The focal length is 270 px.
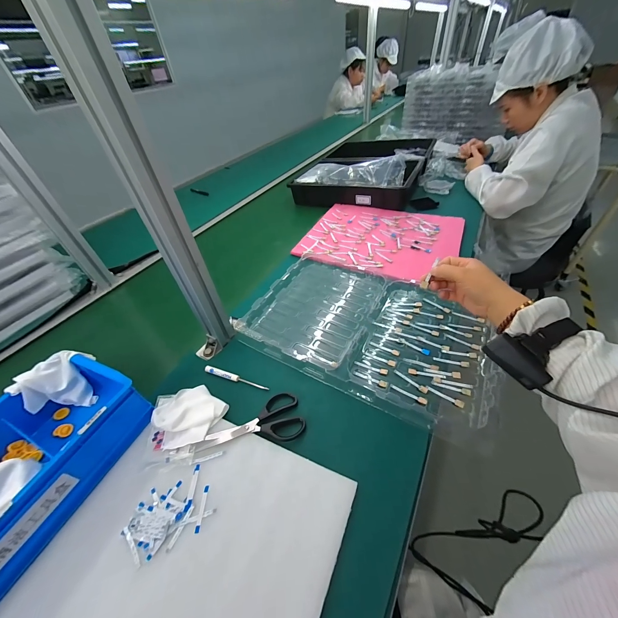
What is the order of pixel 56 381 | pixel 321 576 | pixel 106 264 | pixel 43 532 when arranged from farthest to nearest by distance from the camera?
pixel 106 264 > pixel 56 381 > pixel 43 532 > pixel 321 576

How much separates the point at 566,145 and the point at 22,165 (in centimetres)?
136.0

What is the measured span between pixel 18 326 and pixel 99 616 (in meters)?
0.68

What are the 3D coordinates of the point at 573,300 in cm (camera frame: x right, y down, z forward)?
(145.6, -4.4, 146.6)

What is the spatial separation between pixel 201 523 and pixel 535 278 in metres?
1.54

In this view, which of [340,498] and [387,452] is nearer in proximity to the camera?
[340,498]

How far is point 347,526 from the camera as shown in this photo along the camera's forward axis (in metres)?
0.33

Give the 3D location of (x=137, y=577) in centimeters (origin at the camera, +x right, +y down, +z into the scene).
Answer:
(-20.0, 31.4, 31.0)

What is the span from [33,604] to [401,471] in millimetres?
464

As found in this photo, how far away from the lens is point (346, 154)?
123.6 cm

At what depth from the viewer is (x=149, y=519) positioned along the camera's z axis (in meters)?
0.34

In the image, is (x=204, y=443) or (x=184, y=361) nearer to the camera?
(x=204, y=443)

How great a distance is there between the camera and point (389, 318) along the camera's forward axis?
56.1 centimetres

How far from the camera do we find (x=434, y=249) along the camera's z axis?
71.5cm

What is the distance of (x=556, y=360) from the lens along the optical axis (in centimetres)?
31.2

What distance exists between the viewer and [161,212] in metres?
0.35

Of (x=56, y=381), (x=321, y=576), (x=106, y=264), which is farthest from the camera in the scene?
(x=106, y=264)

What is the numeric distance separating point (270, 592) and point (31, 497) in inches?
12.03

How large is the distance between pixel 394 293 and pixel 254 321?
0.32 m

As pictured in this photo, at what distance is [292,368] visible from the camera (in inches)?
19.39

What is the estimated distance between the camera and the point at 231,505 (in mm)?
349

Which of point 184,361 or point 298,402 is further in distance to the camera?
point 184,361

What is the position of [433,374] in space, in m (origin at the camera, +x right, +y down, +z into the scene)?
(0.218, 0.115, 0.466)
